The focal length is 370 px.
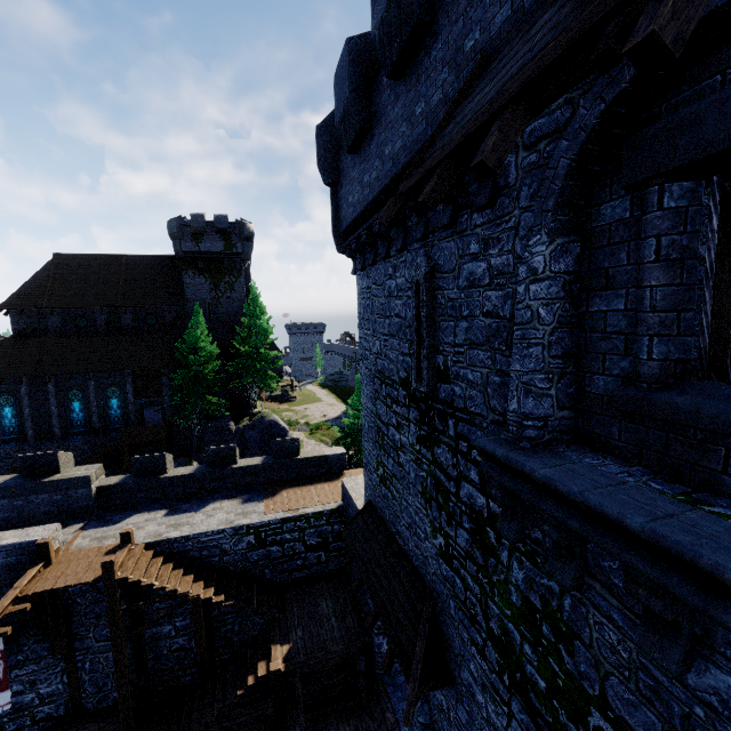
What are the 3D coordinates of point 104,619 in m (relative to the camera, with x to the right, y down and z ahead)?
(-9.27, 9.02, 12.98)

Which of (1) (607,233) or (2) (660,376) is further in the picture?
(1) (607,233)

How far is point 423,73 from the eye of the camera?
5812mm

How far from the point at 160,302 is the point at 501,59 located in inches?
1565

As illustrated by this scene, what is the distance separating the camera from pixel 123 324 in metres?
36.1

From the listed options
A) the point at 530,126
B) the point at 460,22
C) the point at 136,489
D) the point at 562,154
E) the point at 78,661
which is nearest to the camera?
the point at 562,154

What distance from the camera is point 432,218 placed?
6.66 m

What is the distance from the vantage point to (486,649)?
5922 millimetres

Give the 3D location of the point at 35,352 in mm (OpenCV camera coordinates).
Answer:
(-29357, -1170, 32562)

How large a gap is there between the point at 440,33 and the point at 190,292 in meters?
37.8

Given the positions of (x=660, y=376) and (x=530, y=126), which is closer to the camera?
(x=660, y=376)

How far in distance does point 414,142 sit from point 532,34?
3245mm

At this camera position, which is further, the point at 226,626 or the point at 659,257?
the point at 226,626

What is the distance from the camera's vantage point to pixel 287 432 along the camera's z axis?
126ft

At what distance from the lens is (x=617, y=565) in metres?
3.58

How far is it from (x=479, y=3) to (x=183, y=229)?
38.6m

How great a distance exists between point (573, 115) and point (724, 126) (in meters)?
1.31

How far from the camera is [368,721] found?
1039 cm

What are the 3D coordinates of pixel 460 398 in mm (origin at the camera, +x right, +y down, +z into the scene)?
(1602, 547, 6141)

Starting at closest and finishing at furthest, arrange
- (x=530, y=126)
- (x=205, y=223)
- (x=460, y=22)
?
(x=530, y=126) < (x=460, y=22) < (x=205, y=223)

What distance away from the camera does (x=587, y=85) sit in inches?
139

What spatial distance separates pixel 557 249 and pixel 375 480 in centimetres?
877

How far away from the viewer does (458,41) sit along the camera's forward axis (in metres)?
4.84
